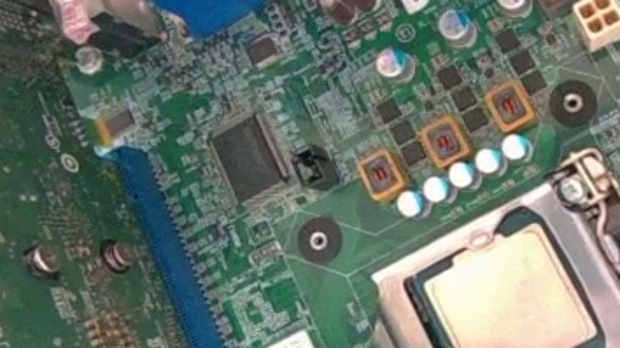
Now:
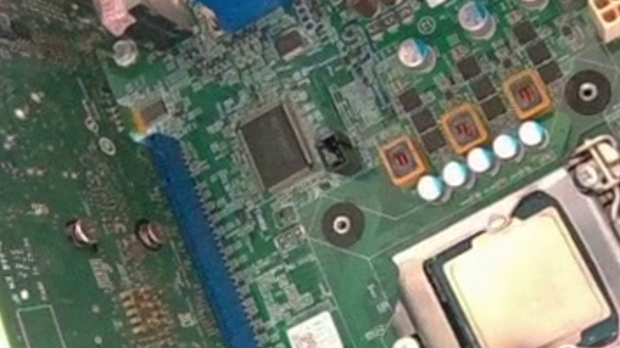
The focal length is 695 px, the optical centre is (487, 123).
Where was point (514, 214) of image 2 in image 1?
[497, 230]
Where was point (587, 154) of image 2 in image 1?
[572, 168]
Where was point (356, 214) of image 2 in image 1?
[333, 229]
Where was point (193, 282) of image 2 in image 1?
[163, 303]
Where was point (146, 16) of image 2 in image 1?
[109, 24]
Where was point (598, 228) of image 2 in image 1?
[583, 244]
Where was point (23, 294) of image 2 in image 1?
out of view
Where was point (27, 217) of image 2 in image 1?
out of view
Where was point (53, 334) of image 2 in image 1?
out of view
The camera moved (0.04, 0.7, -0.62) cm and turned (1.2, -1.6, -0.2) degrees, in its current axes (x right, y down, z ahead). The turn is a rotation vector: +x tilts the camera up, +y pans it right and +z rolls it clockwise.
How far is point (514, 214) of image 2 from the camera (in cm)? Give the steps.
In image 1: (497, 230)
Lens distortion: small
Without the rotation = (497, 230) rotated by (-1.2, 1.6, 0.2) degrees = (516, 245)
Parallax in y = 245 − 214 = 31 px
Pixels from centre = 245 − 123 = 122 px
Depth = (focal length × move down − pixels from centre × move ahead) ÷ parallax = (695 × 0.7 − 122 × (-0.62)) ÷ 31 = (486.5 − (-75.64)) ÷ 31 = 562.14 ÷ 31 = 18.1 cm
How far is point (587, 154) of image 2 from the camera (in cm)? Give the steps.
In image 1: (572, 168)
Lens distortion: small
Without the rotation = (572, 168) rotated by (-1.2, 1.6, 0.2) degrees = (592, 183)
Parallax in y = 183 − 154 = 29 px
Pixels from centre = 183 − 123 = 60 px
Depth = (focal length × move down − pixels from centre × move ahead) ÷ parallax = (695 × 0.7 − 60 × (-0.62)) ÷ 29 = (486.5 − (-37.2)) ÷ 29 = 523.7 ÷ 29 = 18.1 cm
